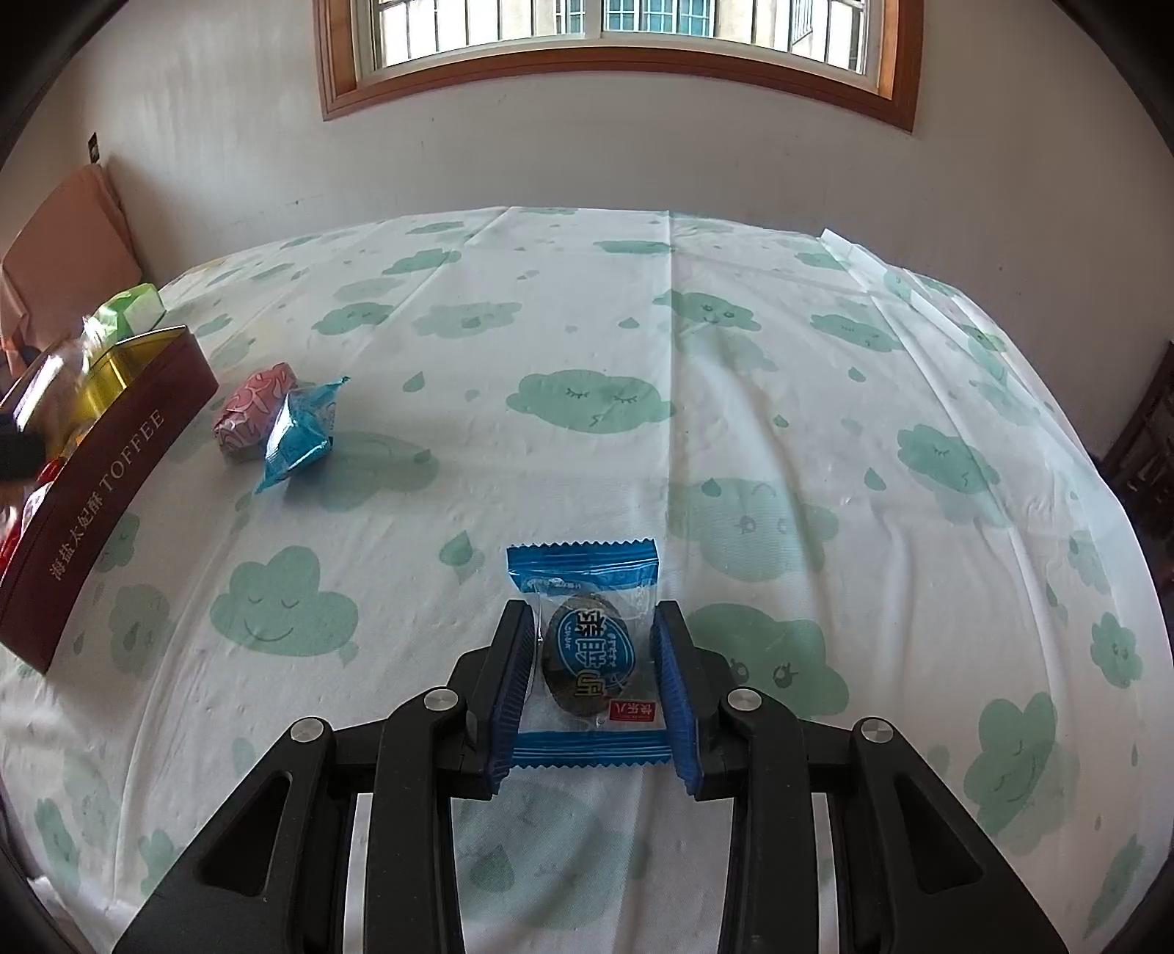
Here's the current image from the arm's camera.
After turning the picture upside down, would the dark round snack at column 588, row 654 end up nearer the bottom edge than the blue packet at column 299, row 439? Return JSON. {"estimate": "no"}
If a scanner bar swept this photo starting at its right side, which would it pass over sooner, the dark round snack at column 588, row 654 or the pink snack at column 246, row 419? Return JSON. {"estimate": "the dark round snack"}
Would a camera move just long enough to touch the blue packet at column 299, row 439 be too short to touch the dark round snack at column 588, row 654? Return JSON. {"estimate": "no"}
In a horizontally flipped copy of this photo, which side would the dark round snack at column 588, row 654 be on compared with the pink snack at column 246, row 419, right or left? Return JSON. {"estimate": "left"}
